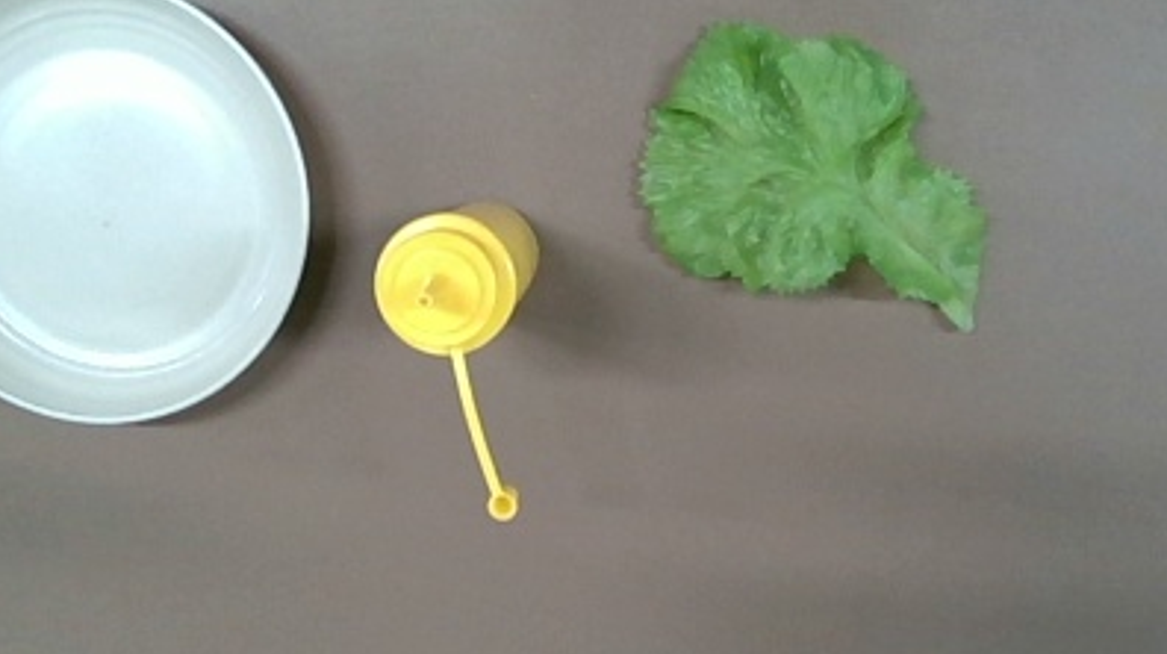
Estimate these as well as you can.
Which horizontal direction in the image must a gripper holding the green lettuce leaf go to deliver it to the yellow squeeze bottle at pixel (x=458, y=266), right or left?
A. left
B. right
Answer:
A
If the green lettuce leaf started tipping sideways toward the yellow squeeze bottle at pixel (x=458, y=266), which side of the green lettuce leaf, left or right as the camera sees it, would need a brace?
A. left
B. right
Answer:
A
